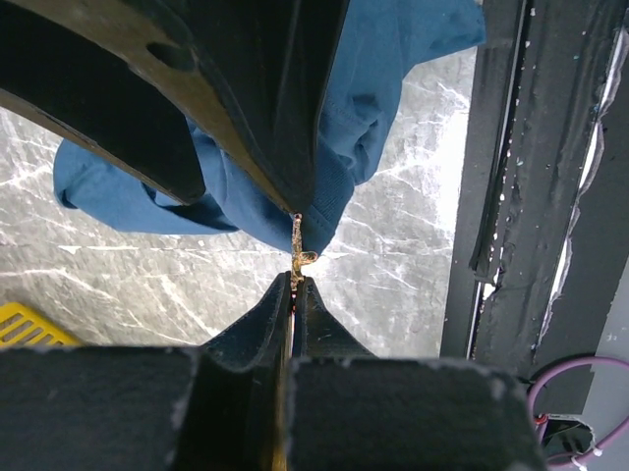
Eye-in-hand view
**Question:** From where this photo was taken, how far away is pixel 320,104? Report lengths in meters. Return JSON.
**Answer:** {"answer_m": 0.12}

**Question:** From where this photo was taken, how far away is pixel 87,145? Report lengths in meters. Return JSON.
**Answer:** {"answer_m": 0.12}

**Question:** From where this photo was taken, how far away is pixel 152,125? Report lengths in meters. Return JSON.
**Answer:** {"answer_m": 0.13}

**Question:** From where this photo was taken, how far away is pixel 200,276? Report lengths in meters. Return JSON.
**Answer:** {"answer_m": 0.42}

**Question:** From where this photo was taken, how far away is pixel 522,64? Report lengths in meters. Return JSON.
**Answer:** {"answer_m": 0.29}

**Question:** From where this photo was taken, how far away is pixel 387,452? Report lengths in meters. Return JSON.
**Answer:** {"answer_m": 0.03}

